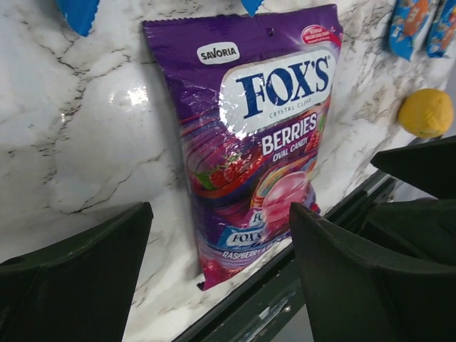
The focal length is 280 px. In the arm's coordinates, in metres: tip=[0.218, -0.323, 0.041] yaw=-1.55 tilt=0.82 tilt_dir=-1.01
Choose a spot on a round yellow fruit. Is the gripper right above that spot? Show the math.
Round yellow fruit: pixel (425, 117)
Spot straight below the gripper: (210, 204)
Offset right in the picture ≈ 0.321 m
Offset up in the picture ≈ -0.011 m, ignoring height (the point only appears above the landing spot because of the viewpoint)
Picture right, in the arm's axes = (cos(yaw), sin(yaw)) = (cos(-1.55), sin(-1.55)) = (0.021, -1.000)
Picture up, in the arm's axes = (-sin(yaw), cos(yaw)) = (1.000, 0.021)
Move = offset right · picture right + offset up · picture up = 0.321 · (0.021, -1.000) + (-0.011) · (1.000, 0.021) = (-0.004, -0.321) m
New position = tip + move = (0.218, -0.323) + (-0.004, -0.321) = (0.214, -0.644) m
Length of the move = √((-0.004)² + (-0.321)²) = 0.321 m
Lined up (within 0.02 m)? 0.321 ≥ 0.02, so no
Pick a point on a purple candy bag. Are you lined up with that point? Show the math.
Purple candy bag: pixel (249, 80)
Spot straight below the gripper: (210, 204)
Offset right in the picture ≈ 0.026 m
Offset up in the picture ≈ 0.063 m
Picture right, in the arm's axes = (cos(yaw), sin(yaw)) = (cos(-1.55), sin(-1.55)) = (0.021, -1.000)
Picture up, in the arm's axes = (-sin(yaw), cos(yaw)) = (1.000, 0.021)
Move = offset right · picture right + offset up · picture up = 0.026 · (0.021, -1.000) + 0.063 · (1.000, 0.021) = (0.064, -0.025) m
New position = tip + move = (0.218, -0.323) + (0.064, -0.025) = (0.282, -0.348) m
Length of the move = √(0.064² + (-0.025)²) = 0.069 m
Lined up (within 0.02 m)? 0.069 ≥ 0.02, so no
